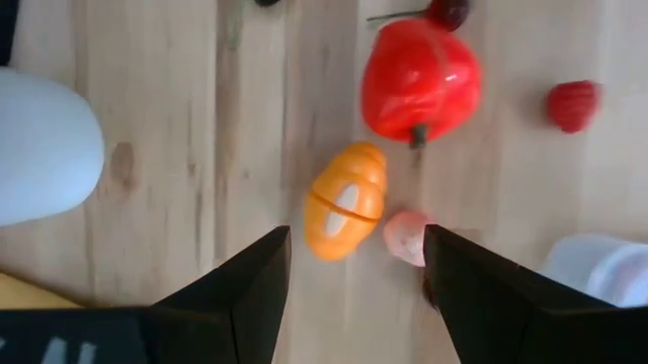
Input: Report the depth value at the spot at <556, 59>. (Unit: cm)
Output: 18.3
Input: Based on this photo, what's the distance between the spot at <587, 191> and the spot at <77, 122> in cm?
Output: 30.9
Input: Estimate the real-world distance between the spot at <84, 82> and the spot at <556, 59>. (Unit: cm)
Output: 29.2
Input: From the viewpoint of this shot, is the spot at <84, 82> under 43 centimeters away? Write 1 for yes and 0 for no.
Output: 1
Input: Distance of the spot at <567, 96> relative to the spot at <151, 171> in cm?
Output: 24.9
